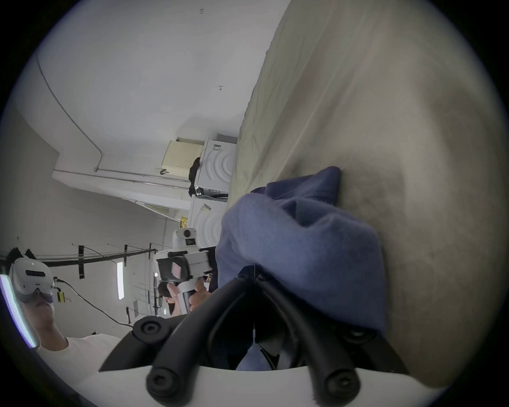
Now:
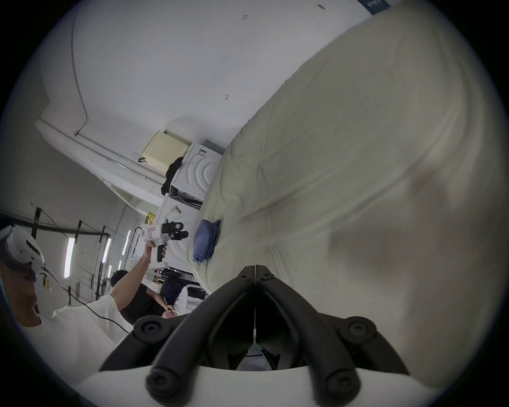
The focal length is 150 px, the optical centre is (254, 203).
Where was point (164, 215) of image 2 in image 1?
[195, 216]
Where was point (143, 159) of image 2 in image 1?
[164, 171]
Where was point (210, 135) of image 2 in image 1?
[219, 129]
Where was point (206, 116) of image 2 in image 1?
[209, 113]
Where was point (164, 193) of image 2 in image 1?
[191, 195]
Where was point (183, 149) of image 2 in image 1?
[199, 150]
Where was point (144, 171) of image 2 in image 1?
[170, 182]
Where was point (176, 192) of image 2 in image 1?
[202, 191]
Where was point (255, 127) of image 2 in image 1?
[252, 104]
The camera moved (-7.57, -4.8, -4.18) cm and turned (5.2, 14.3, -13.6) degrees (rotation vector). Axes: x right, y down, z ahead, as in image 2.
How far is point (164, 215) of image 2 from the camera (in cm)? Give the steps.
Same point in image 1: (195, 216)
Lens distortion: too large to triangulate
Estimated depth ≈ 113.3 cm
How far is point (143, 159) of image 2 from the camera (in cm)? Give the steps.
Same point in image 1: (164, 171)
Lens distortion: too large to triangulate
Estimated depth ≈ 138.9 cm
